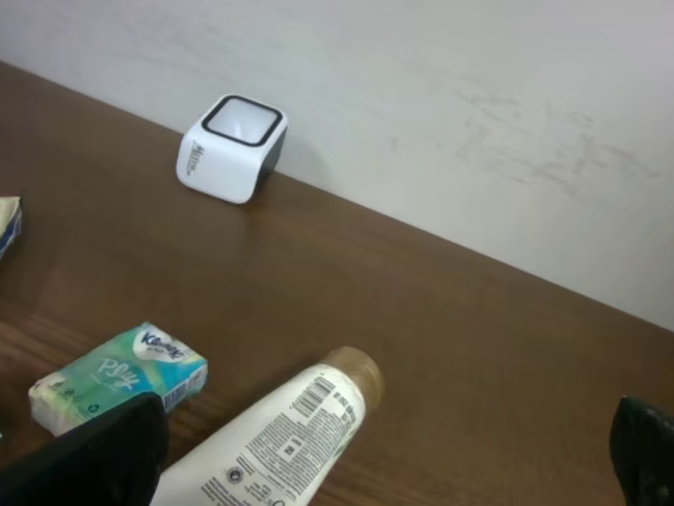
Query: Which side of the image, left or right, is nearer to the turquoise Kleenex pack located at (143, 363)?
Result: Left.
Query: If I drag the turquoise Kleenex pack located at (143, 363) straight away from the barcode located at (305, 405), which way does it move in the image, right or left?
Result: Left.
